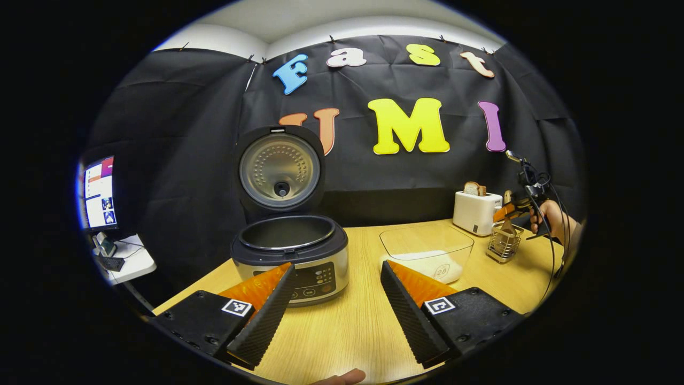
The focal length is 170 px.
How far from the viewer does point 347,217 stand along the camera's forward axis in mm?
750

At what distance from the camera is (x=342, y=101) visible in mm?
700

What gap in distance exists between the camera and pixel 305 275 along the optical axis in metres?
0.206

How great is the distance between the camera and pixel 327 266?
219 mm

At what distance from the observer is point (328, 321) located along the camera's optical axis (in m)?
0.204

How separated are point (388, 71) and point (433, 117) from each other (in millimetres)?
351

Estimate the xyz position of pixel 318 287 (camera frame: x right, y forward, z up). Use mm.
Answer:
(-34, 216, -158)

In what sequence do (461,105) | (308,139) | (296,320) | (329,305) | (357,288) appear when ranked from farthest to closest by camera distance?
(461,105) → (308,139) → (357,288) → (329,305) → (296,320)

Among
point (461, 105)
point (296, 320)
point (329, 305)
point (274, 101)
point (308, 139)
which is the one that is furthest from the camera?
point (274, 101)

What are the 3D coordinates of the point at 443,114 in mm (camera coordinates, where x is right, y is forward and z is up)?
(438, 549, 385)

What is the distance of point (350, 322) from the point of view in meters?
0.198

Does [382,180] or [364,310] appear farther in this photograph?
[382,180]

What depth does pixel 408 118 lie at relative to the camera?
1.977ft

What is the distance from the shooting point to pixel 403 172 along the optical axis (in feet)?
2.137

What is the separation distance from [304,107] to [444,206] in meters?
0.864

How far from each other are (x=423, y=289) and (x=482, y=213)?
529mm

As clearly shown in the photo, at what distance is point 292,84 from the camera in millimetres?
753

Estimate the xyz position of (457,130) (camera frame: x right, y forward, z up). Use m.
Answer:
(0.489, 0.543, 0.304)

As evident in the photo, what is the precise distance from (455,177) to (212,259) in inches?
49.34

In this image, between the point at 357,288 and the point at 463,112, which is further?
the point at 463,112

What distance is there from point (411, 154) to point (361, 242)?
435 mm

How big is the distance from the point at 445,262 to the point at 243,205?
1.531 feet

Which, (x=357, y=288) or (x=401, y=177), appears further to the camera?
(x=401, y=177)
